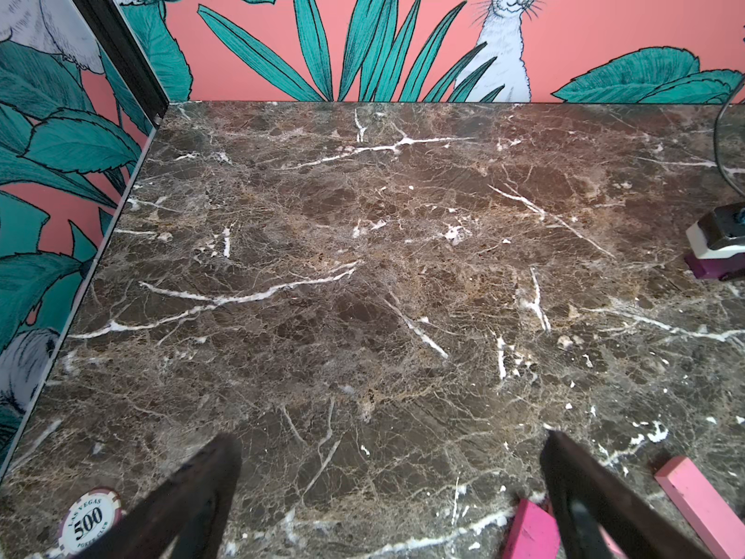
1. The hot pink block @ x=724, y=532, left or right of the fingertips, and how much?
25.7 cm to the right
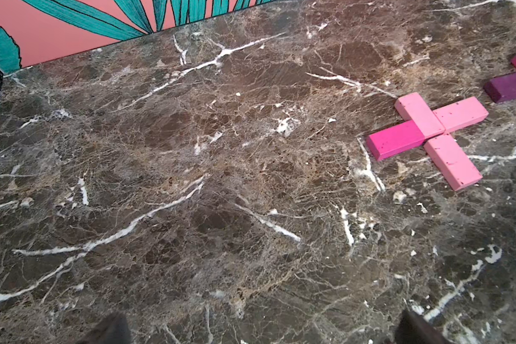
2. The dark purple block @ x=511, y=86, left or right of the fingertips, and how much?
32.3 cm to the right
